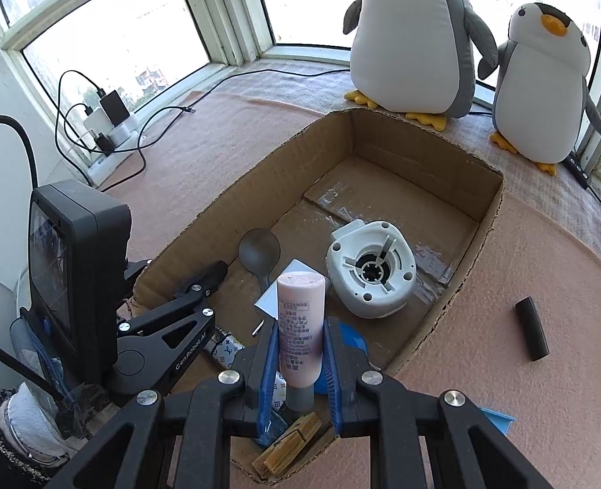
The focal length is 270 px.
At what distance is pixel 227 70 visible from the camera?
529 mm

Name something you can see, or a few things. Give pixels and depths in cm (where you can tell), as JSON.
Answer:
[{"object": "black cylinder", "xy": [532, 328]}, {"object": "pink tube", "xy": [301, 324], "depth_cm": 10.8}]

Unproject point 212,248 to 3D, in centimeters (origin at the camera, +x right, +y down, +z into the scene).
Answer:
(-7.2, 0.3, 21.6)

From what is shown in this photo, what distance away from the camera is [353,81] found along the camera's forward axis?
13.20 inches

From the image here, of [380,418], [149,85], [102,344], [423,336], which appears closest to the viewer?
[380,418]

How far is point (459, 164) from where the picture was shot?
0.19 metres

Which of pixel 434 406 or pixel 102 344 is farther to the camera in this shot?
pixel 102 344

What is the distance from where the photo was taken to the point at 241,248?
0.754ft

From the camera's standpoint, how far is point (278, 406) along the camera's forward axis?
5.95 inches

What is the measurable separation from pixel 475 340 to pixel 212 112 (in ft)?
1.60

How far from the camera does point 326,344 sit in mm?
103

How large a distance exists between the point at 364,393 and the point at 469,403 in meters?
0.03

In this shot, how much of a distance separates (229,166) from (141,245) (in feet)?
0.47

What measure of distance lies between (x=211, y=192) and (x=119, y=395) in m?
0.24

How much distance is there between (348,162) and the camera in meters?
0.27

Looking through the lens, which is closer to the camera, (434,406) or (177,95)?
(434,406)

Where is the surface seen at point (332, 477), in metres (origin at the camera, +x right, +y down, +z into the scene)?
(0.022, 0.160, 0.135)

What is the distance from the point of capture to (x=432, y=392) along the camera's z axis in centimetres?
15.4
